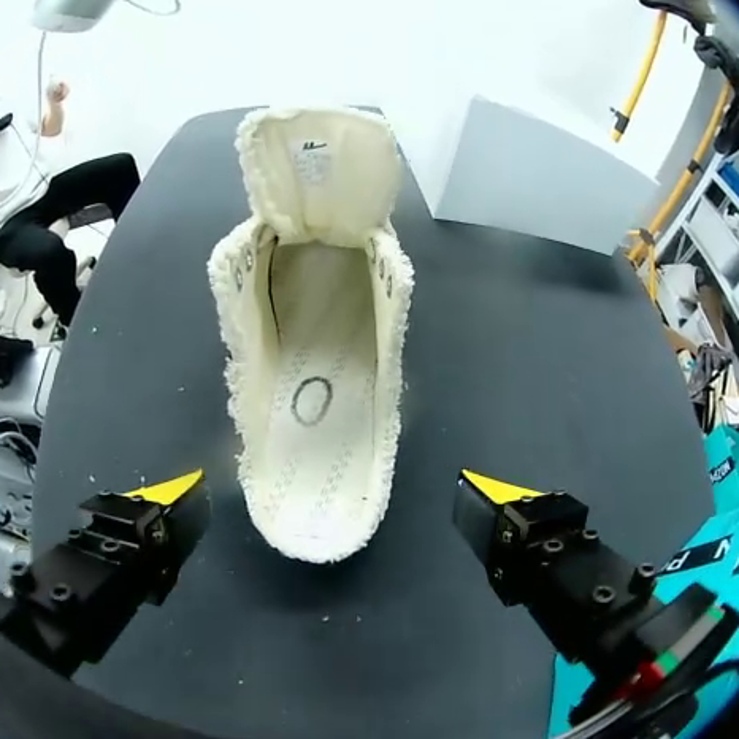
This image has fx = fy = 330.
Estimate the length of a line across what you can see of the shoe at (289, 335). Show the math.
Physical size ≈ 7.4 cm
Opposite edges: (225, 343), (407, 323)
Apparent size = √((407 − 225)² + (343 − 323)²) = 183 px
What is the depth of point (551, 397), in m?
0.221
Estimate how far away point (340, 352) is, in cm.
21.6
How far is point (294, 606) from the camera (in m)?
0.146
